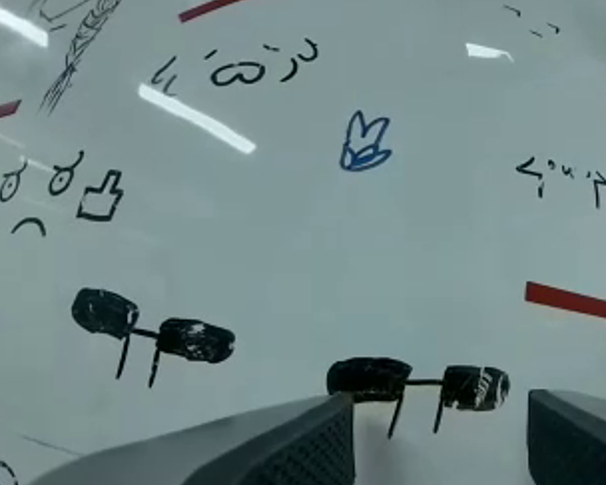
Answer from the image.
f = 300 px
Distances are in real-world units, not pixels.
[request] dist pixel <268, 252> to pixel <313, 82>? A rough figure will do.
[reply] Close to 0.10m.
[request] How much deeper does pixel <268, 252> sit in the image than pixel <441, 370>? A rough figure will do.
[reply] 0.02m behind.
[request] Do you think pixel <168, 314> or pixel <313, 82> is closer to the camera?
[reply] Pixel <168, 314> is in front.
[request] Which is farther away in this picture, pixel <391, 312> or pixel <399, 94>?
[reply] Probably pixel <399, 94>.
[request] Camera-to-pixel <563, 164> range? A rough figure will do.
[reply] Around 0.13m.
